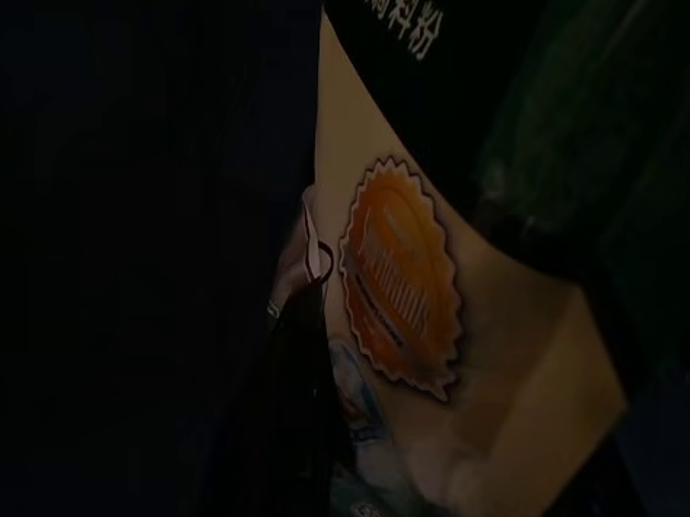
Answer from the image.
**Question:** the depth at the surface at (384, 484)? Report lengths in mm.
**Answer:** Approximately 73 millimeters.

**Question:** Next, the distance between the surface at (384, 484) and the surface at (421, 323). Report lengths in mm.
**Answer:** Approximately 23 millimeters.

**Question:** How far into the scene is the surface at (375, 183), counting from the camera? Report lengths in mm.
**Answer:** Approximately 65 millimeters.

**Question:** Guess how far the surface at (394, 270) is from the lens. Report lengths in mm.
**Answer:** Approximately 63 millimeters.

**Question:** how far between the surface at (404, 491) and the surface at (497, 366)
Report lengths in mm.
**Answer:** Approximately 21 millimeters.

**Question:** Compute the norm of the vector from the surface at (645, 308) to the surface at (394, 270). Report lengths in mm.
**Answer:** Approximately 25 millimeters.

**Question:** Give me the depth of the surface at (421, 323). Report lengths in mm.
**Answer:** Approximately 63 millimeters.

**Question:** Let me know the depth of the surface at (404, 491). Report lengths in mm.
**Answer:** Approximately 70 millimeters.

